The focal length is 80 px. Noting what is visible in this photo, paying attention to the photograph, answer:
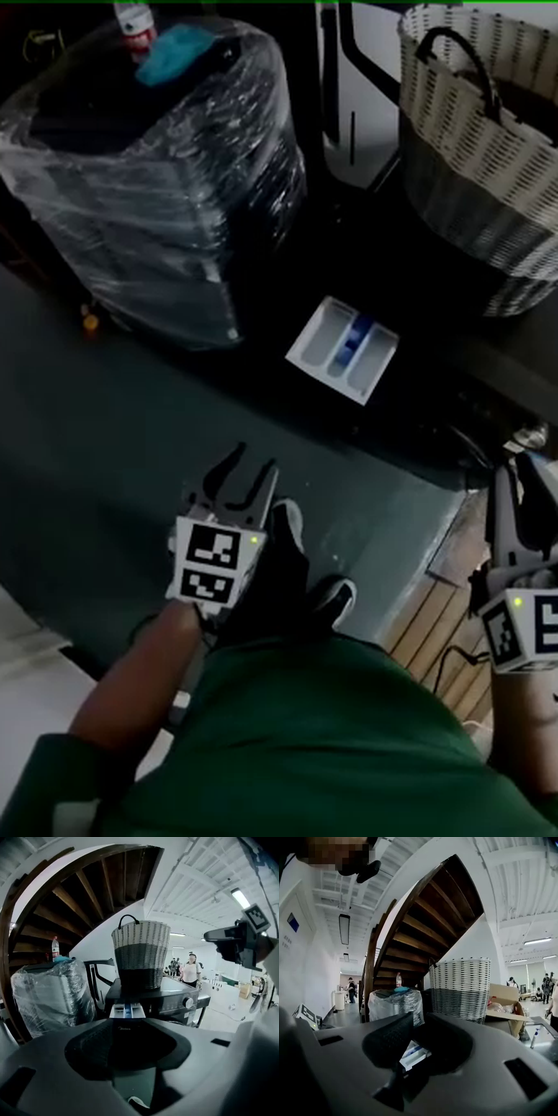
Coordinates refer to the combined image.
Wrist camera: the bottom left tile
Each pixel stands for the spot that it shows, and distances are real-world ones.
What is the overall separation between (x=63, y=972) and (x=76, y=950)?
1.57 meters

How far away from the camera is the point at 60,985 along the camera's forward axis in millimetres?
394

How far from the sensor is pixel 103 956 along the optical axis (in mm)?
1730

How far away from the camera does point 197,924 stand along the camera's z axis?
2.80 m

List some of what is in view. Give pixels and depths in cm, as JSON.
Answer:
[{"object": "drawer", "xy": [127, 1011], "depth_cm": 39.7}]

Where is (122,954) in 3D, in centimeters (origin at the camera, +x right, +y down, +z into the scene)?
(-11.0, -14.6, 52.0)

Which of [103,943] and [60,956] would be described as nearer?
[60,956]

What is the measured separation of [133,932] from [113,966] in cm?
102.5

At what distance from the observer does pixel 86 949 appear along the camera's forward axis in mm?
1586

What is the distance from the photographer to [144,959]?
499mm

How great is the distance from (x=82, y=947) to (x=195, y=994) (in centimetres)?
210.8

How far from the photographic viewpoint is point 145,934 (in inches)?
17.59

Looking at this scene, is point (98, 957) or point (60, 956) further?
point (98, 957)

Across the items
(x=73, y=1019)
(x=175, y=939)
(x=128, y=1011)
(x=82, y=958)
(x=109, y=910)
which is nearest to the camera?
(x=128, y=1011)

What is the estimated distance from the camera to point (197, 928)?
3.10 meters

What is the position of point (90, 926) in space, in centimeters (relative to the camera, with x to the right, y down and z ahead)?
(-97.7, -106.2, 136.3)

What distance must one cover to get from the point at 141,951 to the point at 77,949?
1.83 meters

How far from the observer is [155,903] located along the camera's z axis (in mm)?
1605
